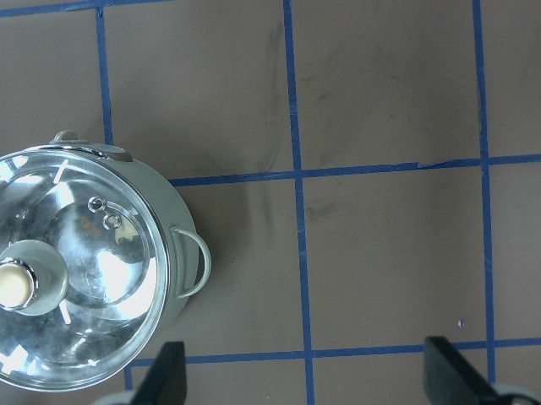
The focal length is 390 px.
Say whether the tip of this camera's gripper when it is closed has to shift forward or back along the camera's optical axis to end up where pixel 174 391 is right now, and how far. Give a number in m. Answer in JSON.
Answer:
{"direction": "back", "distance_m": 0.031}

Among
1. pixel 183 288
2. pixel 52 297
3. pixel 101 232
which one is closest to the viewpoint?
pixel 52 297

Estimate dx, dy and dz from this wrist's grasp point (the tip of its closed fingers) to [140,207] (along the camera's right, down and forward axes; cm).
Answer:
(-14.3, -5.3, 22.3)

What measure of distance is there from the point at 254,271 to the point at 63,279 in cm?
22.9

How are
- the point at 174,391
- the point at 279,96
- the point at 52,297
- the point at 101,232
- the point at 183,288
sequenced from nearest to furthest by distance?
the point at 174,391
the point at 52,297
the point at 183,288
the point at 101,232
the point at 279,96

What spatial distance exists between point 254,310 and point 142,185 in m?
0.228

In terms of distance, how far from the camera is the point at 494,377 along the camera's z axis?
512mm

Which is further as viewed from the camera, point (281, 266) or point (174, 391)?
point (281, 266)

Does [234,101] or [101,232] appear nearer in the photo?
[101,232]

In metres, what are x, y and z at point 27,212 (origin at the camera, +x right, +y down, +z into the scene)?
(-0.289, 0.014, 0.454)

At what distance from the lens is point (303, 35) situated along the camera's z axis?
493 millimetres

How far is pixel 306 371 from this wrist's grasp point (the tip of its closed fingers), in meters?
0.398

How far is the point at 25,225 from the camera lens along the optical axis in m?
0.461

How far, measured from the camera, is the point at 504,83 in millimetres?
489

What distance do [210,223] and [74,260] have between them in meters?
0.168

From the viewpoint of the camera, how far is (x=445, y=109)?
49.3 centimetres

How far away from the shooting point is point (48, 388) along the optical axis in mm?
399

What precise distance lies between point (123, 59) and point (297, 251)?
13.18 inches

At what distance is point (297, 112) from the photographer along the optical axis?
0.499 metres

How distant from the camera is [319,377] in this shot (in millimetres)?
519

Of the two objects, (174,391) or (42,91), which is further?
(42,91)

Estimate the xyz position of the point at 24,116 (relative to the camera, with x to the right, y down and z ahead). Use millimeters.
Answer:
(-330, -109, 510)

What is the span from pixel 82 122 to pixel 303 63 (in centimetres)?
29.7

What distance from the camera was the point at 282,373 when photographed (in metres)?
0.520

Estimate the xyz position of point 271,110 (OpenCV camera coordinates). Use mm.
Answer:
(-5, -115, 500)

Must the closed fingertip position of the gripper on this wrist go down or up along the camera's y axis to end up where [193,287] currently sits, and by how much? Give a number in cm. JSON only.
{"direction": "down", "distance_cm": 3.0}

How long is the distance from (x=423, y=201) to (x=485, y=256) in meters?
0.108
